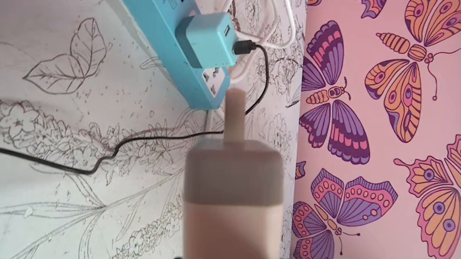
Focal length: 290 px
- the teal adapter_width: 4.2 cm.
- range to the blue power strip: 24.3 cm.
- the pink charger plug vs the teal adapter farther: The teal adapter.
